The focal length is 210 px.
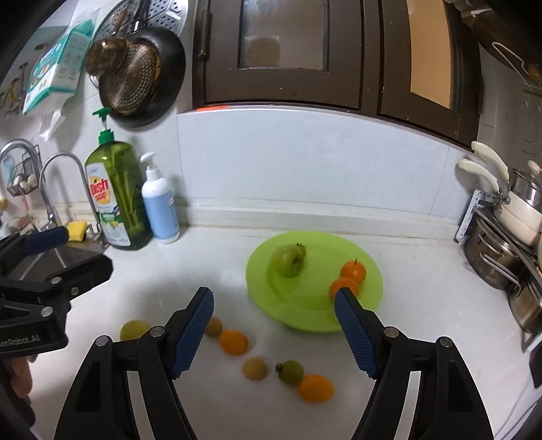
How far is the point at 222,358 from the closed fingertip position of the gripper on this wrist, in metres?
0.162

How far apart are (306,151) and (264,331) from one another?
319mm

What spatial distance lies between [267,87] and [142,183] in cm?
32.7

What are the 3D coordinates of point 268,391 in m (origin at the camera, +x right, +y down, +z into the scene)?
(-0.006, 0.178, 0.187)

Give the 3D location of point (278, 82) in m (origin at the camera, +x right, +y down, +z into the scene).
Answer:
(0.009, -0.316, 0.353)

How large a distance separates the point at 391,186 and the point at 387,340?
0.422m

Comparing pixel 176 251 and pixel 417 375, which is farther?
pixel 176 251

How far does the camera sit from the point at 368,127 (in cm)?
33.5

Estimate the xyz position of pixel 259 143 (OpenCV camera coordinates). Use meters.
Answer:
(-0.026, -0.170, 0.370)

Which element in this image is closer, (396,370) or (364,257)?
(396,370)

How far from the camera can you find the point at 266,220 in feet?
1.462

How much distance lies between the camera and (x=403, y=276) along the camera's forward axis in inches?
13.47

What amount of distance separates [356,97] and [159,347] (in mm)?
499

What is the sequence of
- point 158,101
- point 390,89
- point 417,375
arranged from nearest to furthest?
point 417,375 < point 158,101 < point 390,89

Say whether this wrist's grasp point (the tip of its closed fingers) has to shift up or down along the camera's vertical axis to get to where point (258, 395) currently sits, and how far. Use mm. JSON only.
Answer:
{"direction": "down", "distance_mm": 145}

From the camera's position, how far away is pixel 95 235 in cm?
37.0

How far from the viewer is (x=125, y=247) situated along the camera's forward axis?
1.194ft

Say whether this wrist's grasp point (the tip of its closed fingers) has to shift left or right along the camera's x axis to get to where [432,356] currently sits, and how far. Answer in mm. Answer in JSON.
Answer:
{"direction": "right", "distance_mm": 59}

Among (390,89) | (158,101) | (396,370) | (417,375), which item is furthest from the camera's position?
(390,89)

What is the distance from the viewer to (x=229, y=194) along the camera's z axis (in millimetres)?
433

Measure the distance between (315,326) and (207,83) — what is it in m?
0.500

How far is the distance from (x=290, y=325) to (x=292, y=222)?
244 millimetres

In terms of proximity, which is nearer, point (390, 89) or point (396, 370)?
point (396, 370)

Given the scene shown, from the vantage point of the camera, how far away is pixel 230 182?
418mm

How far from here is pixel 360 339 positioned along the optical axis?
2.85 inches

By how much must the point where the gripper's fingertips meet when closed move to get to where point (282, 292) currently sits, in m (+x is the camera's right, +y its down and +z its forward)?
(0.012, 0.052, 0.179)

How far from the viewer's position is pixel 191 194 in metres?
0.436
